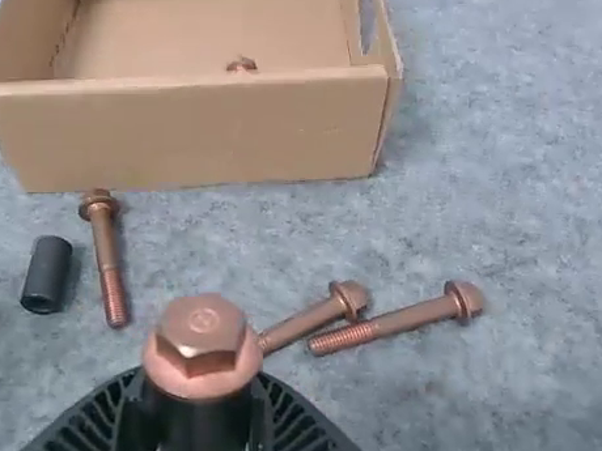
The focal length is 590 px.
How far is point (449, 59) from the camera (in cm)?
36.0
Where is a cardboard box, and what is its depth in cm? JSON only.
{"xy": [106, 86], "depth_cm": 25.6}
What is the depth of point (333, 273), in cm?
27.9
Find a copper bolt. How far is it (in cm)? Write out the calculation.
Location: (461, 302)
Edges: (330, 330), (482, 296)
Span in pixels = √((482 - 330)² + (330 - 296)²) = 156 px
Real span ≈ 6.6 cm
Distance = focal length · real span / span in pixels = 590 · 6.6 / 156 = 25.0 cm
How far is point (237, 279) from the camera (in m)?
0.280
